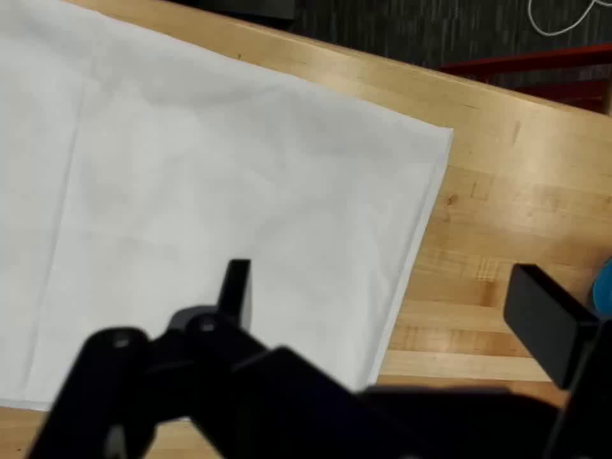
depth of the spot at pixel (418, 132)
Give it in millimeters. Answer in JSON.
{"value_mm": 406}
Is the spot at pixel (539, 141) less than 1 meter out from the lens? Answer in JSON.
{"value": true}
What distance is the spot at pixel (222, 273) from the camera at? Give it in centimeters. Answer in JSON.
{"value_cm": 39.0}
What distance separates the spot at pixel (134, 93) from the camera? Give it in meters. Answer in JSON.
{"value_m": 0.346}
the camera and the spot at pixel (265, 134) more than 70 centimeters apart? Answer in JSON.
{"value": false}
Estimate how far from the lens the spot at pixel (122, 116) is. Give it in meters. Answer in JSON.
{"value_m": 0.347}
